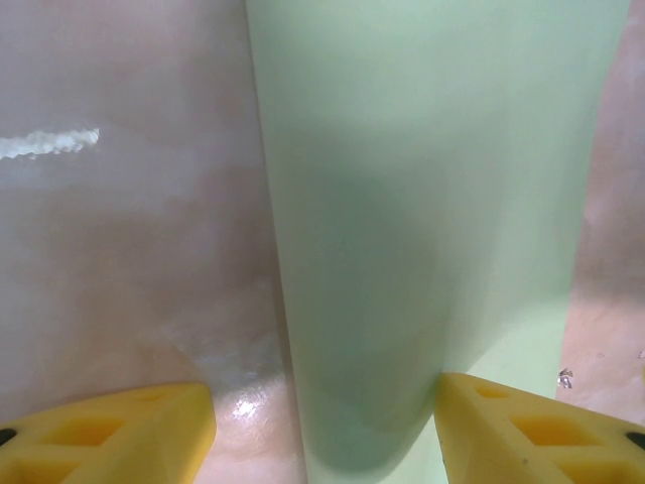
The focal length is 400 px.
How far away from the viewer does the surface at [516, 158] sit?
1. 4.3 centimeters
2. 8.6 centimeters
2
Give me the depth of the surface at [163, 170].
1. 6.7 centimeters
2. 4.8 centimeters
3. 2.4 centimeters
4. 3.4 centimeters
1
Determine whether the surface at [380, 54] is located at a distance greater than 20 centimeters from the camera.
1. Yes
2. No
2
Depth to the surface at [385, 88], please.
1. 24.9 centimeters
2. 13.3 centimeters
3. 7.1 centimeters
3
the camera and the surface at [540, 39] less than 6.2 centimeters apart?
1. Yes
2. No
2
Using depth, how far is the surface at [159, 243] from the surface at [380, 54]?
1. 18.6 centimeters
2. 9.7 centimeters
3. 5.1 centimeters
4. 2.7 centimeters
3
